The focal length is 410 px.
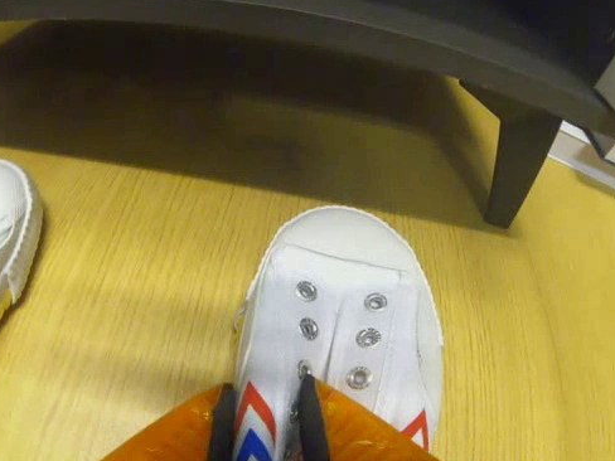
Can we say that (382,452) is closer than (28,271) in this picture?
Yes

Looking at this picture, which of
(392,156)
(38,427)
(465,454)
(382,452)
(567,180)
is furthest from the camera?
(567,180)

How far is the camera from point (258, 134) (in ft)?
0.859

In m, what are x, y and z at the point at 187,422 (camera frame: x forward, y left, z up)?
(0.111, 0.037, -0.070)

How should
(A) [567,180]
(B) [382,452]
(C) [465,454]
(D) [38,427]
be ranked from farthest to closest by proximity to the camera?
(A) [567,180], (C) [465,454], (D) [38,427], (B) [382,452]

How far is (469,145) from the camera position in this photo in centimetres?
31.7

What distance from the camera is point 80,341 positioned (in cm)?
15.3

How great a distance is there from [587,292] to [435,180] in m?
0.153

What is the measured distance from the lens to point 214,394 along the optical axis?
130mm

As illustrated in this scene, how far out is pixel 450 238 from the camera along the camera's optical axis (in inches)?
9.54

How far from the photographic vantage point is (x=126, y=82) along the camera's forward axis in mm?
270

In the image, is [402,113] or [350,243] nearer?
[350,243]

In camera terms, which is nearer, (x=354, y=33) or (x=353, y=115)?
(x=354, y=33)

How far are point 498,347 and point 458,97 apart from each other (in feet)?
0.949

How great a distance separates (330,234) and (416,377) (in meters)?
0.077

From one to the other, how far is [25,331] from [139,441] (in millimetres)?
98

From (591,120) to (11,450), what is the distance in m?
0.319

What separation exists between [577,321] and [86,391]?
29.2cm

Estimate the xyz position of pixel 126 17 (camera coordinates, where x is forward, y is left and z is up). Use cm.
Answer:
(12.9, 7.1, 9.9)

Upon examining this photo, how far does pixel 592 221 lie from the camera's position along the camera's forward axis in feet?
0.995

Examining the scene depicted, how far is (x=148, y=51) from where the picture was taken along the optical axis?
0.304 metres

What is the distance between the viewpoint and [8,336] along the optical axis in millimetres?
143

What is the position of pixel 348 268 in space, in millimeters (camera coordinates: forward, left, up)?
(166, -17, -18)
